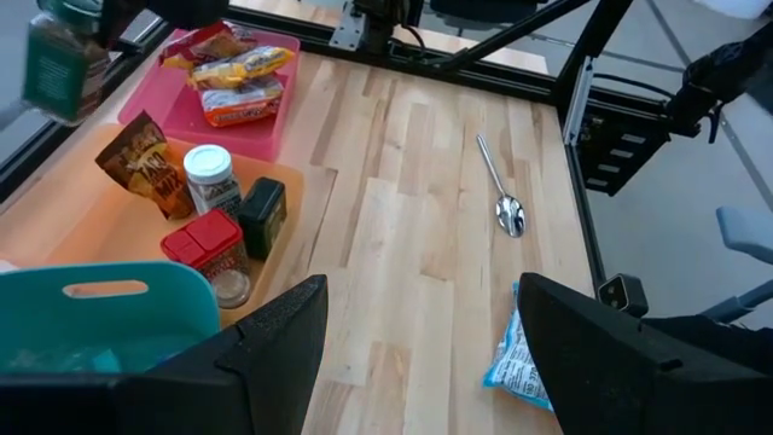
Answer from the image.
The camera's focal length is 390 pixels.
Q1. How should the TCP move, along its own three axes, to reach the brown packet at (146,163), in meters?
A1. 0.271 m left, 0.029 m down and 0.313 m forward

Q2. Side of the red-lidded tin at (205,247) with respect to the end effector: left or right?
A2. Left

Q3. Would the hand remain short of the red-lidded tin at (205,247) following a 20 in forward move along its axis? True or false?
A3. False

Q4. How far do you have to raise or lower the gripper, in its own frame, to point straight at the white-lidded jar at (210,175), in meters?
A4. 0.034 m down

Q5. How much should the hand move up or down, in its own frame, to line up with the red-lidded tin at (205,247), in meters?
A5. 0.092 m down

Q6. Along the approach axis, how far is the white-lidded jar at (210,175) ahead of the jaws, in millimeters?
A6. ~279 mm

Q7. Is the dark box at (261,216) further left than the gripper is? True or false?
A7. True

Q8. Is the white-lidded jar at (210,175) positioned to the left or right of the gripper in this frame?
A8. Left

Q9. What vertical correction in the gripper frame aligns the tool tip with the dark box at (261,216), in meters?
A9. 0.075 m down

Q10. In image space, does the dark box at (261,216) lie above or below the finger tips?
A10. Above

